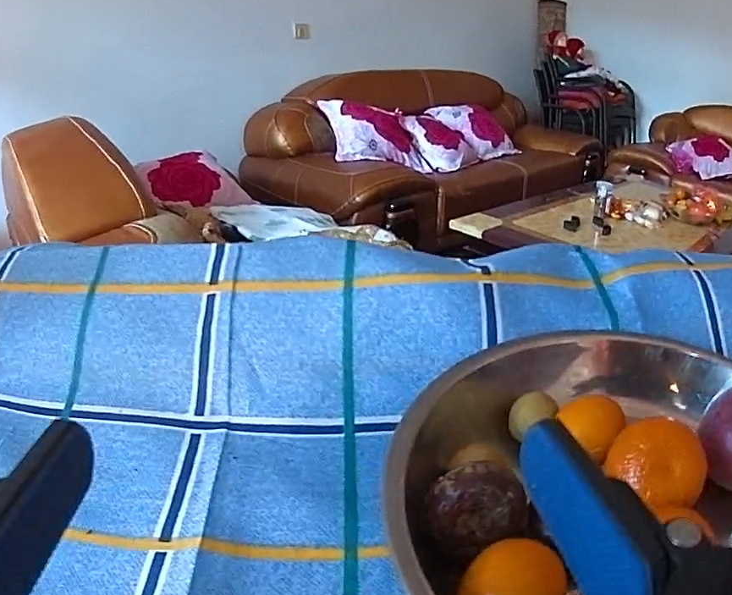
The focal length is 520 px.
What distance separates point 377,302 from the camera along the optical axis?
0.933 ft

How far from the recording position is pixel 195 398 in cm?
26.7

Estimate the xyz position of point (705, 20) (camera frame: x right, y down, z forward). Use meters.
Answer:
(2.651, -2.012, 2.879)

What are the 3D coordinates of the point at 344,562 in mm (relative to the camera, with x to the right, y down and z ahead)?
(-6, 105, 187)

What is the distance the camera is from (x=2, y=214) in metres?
1.889

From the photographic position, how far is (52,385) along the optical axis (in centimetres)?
26.1

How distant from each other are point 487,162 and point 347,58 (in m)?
1.015

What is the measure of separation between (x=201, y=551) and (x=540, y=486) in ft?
0.475

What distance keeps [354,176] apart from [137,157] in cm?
107.0

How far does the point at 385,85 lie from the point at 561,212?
1509 millimetres

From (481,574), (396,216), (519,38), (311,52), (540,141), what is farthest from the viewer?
(519,38)

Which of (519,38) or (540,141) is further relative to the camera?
(519,38)

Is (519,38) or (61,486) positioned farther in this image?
(519,38)

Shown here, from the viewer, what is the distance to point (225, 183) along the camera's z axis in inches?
74.62

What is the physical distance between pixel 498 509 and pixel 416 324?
0.402 ft

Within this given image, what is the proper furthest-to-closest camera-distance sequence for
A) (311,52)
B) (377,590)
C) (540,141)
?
(540,141)
(311,52)
(377,590)

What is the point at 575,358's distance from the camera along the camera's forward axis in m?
0.268

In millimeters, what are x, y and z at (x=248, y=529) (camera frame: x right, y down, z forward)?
(-47, 99, 200)

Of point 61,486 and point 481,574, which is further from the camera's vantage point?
point 481,574

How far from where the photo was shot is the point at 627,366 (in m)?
0.267

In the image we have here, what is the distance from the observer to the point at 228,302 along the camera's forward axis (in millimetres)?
287

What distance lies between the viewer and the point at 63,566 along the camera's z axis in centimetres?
16.8

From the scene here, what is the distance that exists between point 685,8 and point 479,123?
219.2 centimetres
